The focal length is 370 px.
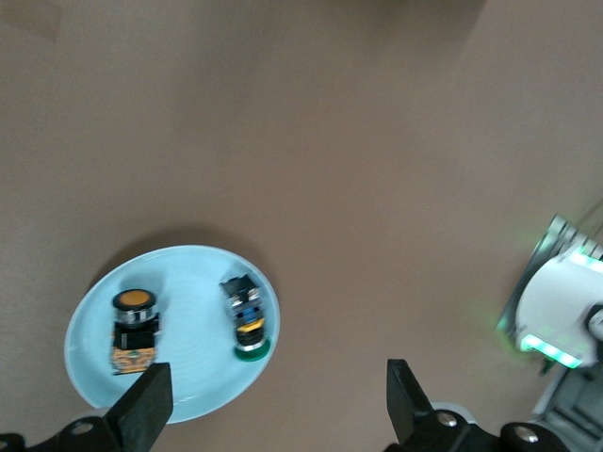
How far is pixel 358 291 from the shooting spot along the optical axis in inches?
16.89

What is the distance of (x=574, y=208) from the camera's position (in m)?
0.56

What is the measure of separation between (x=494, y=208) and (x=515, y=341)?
0.868ft

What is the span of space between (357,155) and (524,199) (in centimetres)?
28.7

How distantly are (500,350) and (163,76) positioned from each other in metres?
0.62

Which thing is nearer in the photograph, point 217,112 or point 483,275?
point 217,112

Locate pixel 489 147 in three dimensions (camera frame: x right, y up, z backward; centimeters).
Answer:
(22.9, 10.2, -44.9)

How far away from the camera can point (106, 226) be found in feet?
0.97

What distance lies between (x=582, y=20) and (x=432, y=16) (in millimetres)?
237

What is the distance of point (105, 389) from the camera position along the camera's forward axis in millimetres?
330

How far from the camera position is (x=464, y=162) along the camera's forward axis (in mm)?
439

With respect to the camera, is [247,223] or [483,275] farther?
[483,275]

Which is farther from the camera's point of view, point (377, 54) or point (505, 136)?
point (505, 136)

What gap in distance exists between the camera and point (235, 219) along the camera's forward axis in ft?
1.12

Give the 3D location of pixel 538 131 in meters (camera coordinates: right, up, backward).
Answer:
(0.309, 0.130, -0.477)

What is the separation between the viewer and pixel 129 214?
301 millimetres

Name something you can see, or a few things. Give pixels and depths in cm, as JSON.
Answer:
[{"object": "plate", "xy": [203, 363], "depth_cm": 36.9}, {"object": "orange switch", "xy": [135, 330], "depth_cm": 30.5}, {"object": "green-capped switch", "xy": [248, 315], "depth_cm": 33.4}]

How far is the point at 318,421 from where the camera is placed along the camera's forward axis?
466 mm
